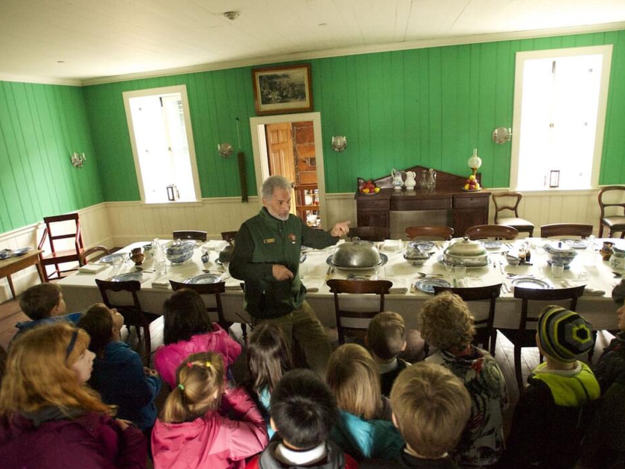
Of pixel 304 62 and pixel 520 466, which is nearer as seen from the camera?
pixel 520 466

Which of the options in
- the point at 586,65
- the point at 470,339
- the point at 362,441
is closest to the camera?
the point at 362,441

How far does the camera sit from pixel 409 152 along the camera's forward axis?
21.0ft

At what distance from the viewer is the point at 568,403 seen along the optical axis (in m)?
1.53

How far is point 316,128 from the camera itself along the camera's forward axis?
21.3 feet

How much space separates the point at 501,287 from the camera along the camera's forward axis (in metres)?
2.96

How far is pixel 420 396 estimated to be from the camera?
1239mm

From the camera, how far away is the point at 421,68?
601cm

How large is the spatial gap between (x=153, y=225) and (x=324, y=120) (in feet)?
13.1

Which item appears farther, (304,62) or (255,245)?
(304,62)

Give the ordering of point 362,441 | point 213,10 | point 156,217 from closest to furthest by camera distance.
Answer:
1. point 362,441
2. point 213,10
3. point 156,217

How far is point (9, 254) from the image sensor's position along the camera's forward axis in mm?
4940

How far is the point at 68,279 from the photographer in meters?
3.83

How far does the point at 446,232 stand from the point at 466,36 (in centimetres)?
339

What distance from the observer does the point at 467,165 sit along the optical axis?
6.28 meters

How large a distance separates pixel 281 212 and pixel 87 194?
6117 mm

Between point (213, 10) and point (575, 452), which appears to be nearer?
point (575, 452)

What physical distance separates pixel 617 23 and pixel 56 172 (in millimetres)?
8968

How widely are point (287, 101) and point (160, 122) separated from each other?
8.51 feet

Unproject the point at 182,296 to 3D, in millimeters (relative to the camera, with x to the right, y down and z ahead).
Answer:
(-747, 356, 2201)

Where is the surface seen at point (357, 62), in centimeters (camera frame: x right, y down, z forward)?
(72, -279, 614)

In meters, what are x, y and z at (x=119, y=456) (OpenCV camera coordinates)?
(-0.74, 0.84, 1.47)

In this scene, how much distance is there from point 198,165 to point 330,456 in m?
6.52
